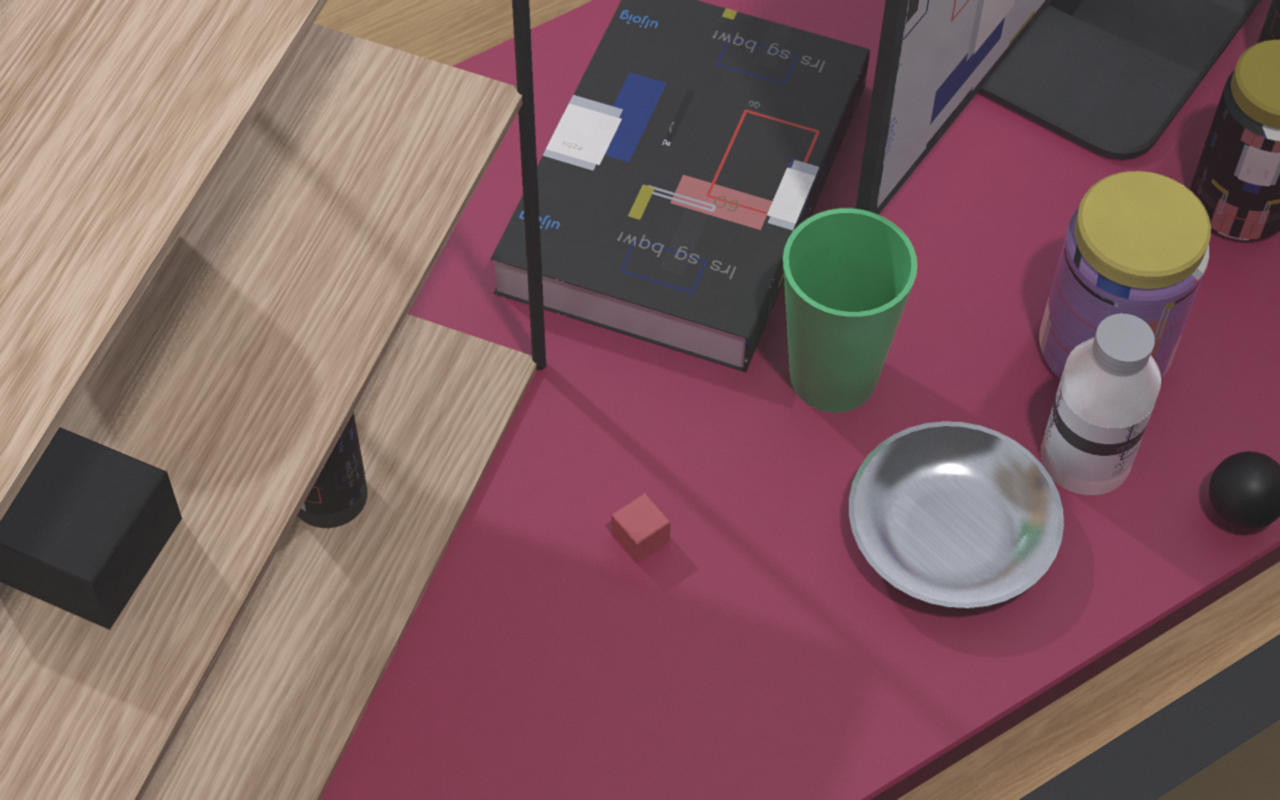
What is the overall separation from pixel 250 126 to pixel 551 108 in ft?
1.147

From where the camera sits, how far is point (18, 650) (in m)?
0.944

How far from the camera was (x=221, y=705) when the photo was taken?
118.7 centimetres

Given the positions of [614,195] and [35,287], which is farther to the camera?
[614,195]

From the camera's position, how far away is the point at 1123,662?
2173mm

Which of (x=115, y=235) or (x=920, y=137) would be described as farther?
(x=920, y=137)

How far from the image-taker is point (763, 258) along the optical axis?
131.1 cm

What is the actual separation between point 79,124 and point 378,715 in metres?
0.480

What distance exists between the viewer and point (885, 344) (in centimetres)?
124.3

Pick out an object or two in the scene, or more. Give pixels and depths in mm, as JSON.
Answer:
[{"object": "cube", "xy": [640, 528], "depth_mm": 1228}, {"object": "jar", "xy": [1128, 264], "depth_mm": 1204}]

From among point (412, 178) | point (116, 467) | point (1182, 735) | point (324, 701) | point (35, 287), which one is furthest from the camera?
point (324, 701)

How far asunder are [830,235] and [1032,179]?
0.656 ft

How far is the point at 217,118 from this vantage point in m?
0.795

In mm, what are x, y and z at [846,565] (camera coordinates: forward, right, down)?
(1243, 112, 90)

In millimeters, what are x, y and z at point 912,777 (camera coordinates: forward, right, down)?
(1185, 141, 196)

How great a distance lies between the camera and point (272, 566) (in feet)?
4.042

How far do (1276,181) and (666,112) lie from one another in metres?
0.357

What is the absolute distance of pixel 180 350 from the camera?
1025 mm
